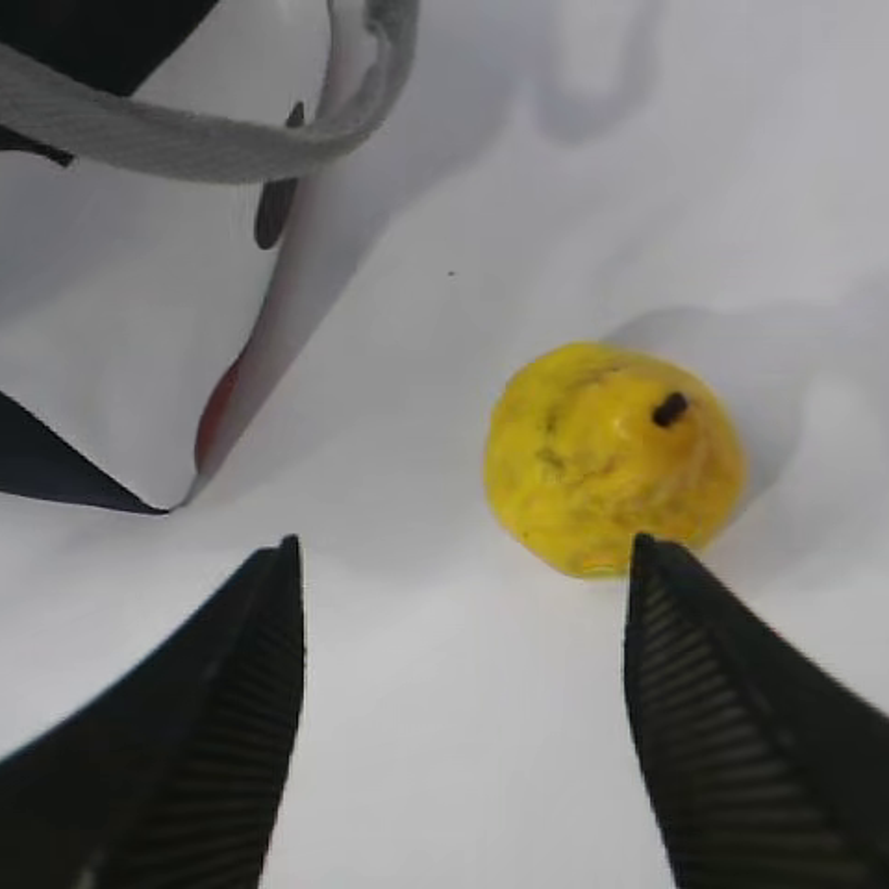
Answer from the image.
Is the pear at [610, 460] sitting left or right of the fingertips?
right
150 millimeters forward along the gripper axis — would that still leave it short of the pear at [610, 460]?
no
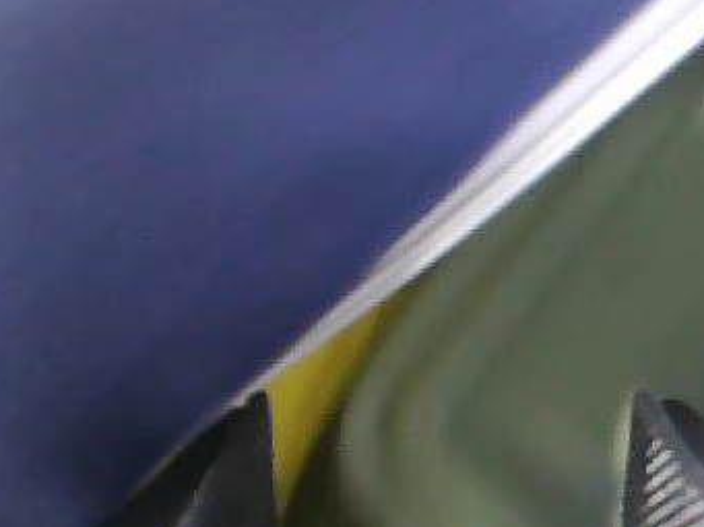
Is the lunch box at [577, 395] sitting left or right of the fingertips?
right
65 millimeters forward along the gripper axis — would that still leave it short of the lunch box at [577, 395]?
yes
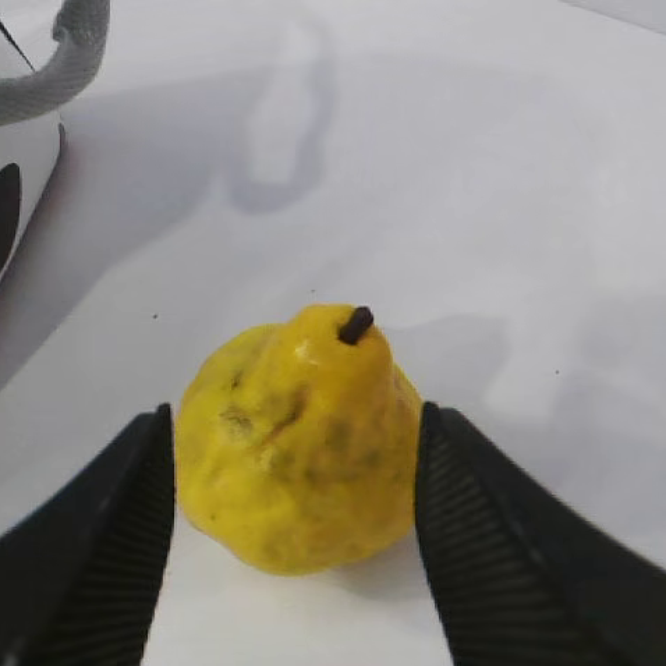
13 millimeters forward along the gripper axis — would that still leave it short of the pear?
yes
